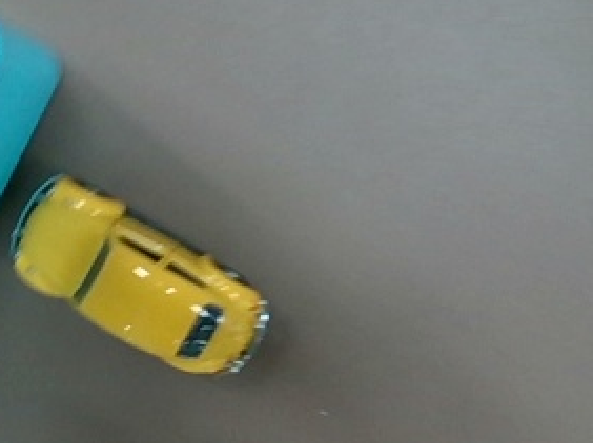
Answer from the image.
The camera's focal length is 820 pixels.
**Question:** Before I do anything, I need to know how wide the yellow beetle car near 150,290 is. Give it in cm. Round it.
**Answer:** 5 cm

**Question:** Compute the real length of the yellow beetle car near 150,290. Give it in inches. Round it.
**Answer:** 4 in

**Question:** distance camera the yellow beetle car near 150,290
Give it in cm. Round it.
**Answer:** 32 cm

